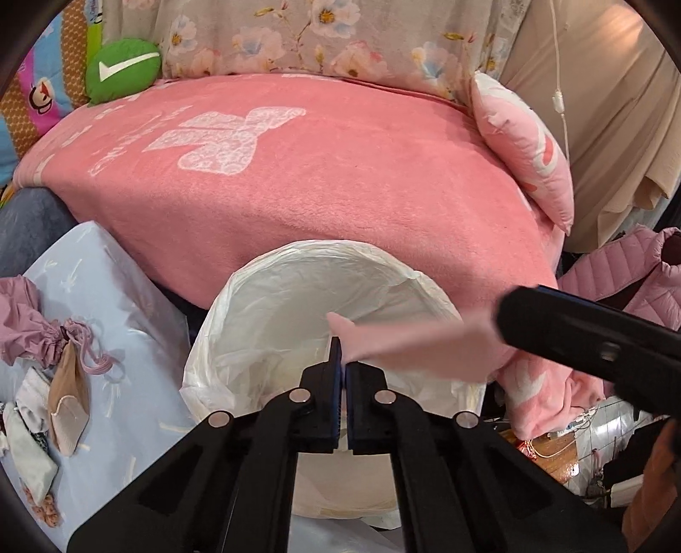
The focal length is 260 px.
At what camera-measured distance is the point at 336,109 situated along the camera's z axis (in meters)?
0.458

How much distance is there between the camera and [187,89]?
0.516m

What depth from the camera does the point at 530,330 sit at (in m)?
0.059

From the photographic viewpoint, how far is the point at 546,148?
386mm

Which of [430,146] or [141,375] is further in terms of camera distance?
[430,146]

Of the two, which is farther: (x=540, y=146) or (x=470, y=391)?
(x=540, y=146)

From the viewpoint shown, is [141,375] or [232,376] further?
[232,376]

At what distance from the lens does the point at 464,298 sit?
0.294 meters

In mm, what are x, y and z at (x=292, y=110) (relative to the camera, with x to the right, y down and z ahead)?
(-105, -325, 425)

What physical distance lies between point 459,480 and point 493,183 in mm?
464

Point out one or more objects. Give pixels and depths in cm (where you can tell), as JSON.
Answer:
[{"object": "bin", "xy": [298, 251], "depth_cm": 25.3}, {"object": "mauve drawstring pouch", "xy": [26, 323]}, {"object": "pink blanket", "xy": [341, 179], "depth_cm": 30.5}]

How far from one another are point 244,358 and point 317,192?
0.651ft

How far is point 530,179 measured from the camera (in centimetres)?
45.2

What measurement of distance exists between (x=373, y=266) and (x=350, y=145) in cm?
21.4

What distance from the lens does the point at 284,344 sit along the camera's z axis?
36.6cm

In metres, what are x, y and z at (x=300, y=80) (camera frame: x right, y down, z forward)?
(-0.132, -0.569, 0.586)

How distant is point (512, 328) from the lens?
64mm

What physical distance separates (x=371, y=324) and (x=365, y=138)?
29.6 centimetres
